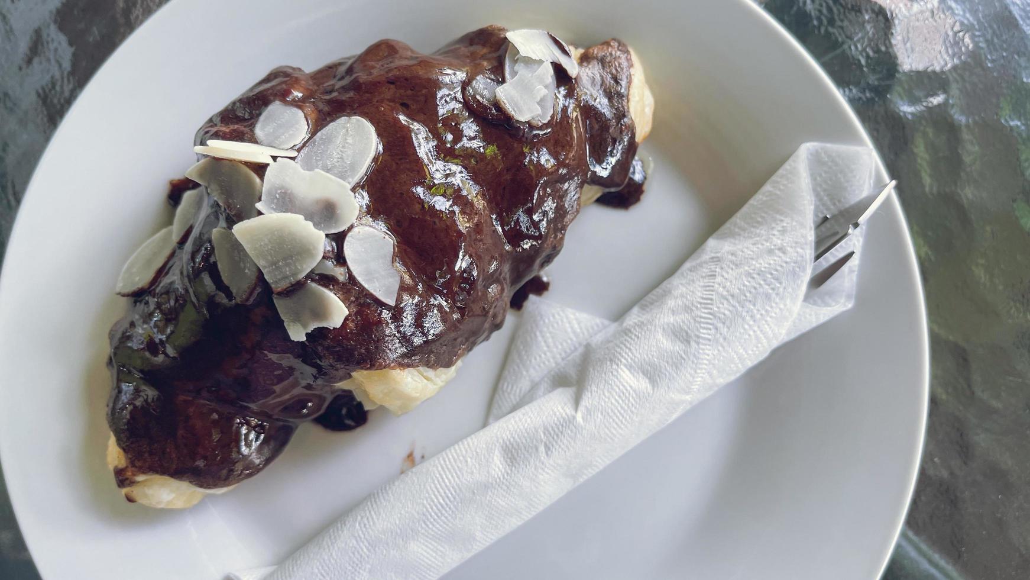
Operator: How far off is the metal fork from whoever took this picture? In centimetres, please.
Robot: 19.7
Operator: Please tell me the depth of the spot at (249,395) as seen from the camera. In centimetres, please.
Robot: 17.5
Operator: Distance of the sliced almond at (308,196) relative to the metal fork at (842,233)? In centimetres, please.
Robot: 14.0
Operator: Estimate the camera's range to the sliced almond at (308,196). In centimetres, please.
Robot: 15.3
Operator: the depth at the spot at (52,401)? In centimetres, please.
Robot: 19.0
